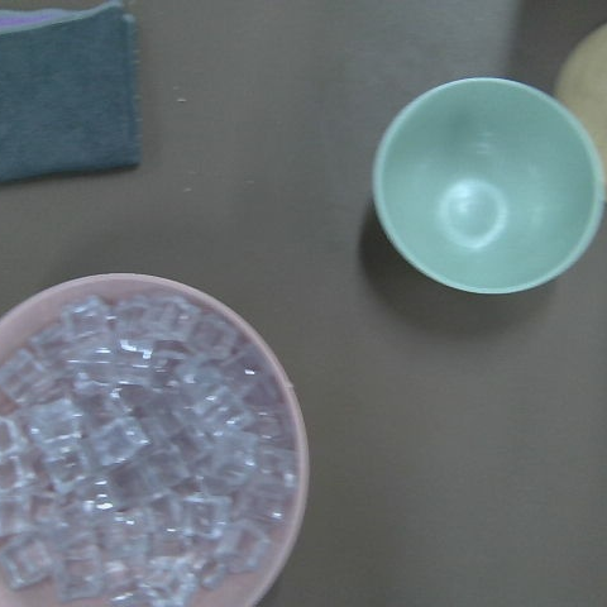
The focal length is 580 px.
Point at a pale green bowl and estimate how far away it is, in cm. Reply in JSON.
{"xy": [490, 173], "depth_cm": 40.0}
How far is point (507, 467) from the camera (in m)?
0.38
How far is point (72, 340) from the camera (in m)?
0.35
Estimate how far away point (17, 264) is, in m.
0.42
